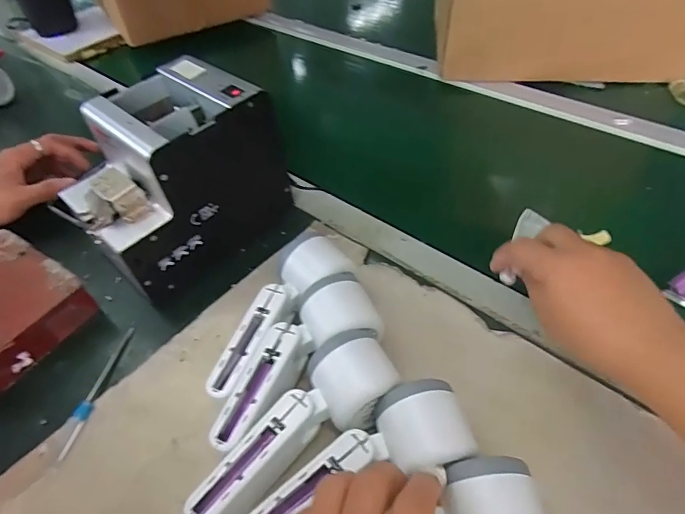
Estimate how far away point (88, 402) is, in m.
0.379
